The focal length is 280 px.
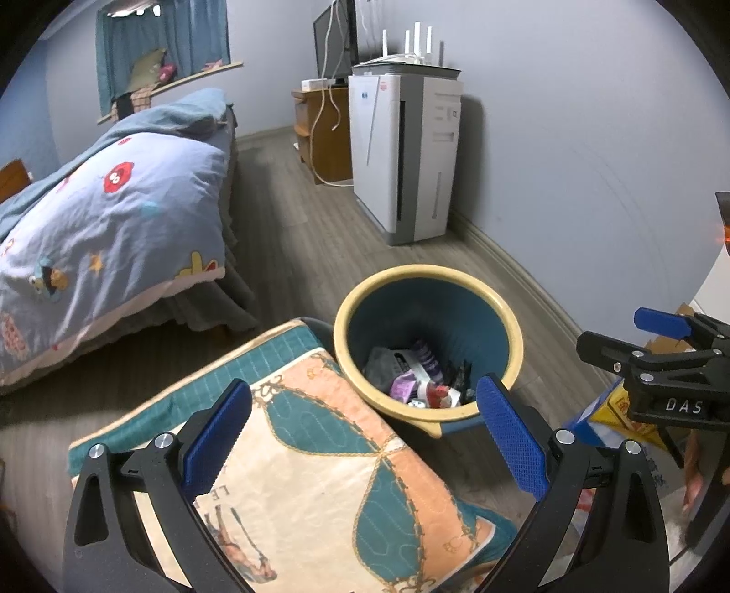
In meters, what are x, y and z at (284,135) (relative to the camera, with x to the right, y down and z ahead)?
(-0.811, -1.653, 2.362)

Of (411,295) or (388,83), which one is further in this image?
(388,83)

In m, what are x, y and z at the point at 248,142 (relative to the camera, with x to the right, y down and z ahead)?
(-1.183, -1.616, 2.343)

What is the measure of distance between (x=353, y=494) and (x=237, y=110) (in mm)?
3093

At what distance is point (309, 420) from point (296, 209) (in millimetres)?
1042

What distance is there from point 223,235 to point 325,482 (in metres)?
0.667

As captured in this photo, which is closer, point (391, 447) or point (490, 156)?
point (391, 447)

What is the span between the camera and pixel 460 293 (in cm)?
44.6

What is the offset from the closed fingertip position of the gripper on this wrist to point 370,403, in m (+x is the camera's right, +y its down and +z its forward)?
(0.006, 0.080, 0.172)

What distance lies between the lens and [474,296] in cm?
43.0

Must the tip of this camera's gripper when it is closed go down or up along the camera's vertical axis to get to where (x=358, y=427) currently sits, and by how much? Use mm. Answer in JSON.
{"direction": "down", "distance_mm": 111}

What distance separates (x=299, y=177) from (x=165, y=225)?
1.243 m

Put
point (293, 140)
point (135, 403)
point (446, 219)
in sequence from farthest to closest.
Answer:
1. point (293, 140)
2. point (446, 219)
3. point (135, 403)

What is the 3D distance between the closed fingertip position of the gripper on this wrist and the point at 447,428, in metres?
0.198

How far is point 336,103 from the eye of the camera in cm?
105.0

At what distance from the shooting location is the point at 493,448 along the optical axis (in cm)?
47.6

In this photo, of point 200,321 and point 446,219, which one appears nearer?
point 200,321

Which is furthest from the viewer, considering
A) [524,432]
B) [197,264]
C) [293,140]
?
[293,140]

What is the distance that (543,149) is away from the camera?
1.700ft

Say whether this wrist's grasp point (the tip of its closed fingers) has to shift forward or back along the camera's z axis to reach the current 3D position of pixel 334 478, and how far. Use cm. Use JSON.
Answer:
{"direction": "forward", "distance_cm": 13.1}

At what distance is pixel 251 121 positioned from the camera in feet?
7.409

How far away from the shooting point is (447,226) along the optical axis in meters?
1.026

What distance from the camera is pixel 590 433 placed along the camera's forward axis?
11.19 inches

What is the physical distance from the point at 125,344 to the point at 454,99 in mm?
1258

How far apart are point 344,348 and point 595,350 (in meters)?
0.277

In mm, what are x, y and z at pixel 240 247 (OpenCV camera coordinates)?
(-473, -204, 978)

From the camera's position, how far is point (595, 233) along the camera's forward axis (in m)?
0.466
